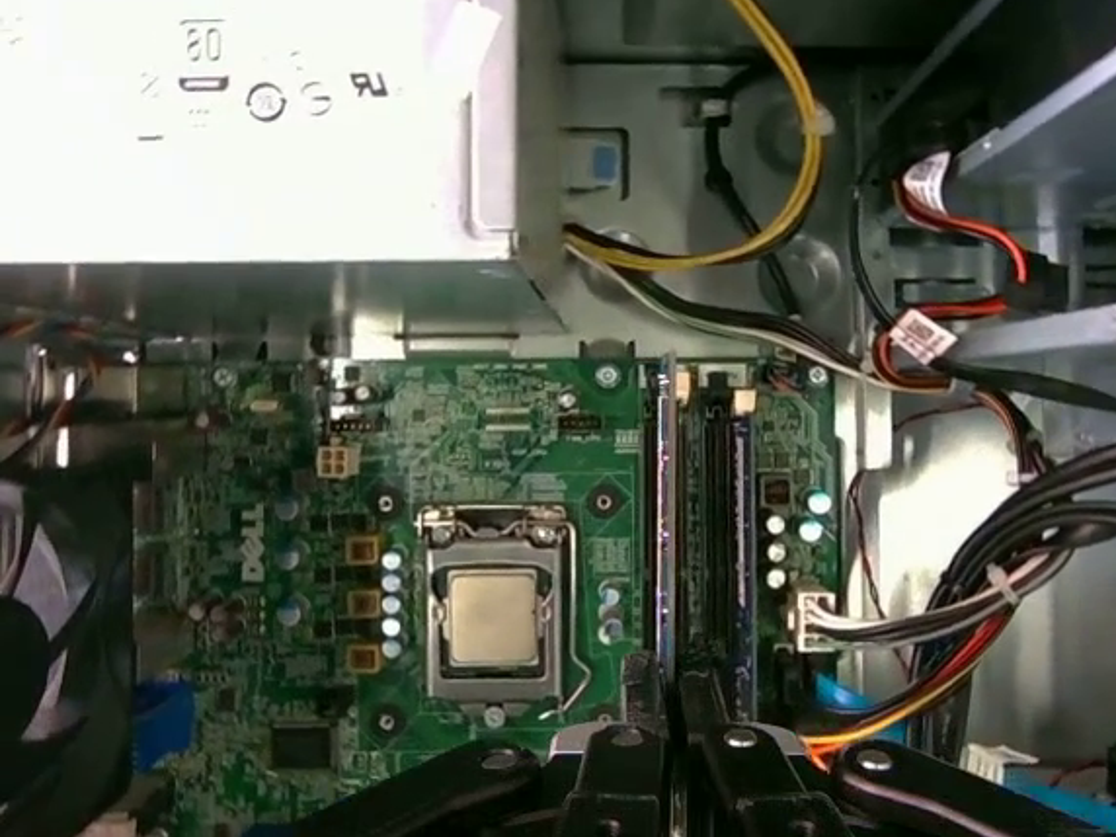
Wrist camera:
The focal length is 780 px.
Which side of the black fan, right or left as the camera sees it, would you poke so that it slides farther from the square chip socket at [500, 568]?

right

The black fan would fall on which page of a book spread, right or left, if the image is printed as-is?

left

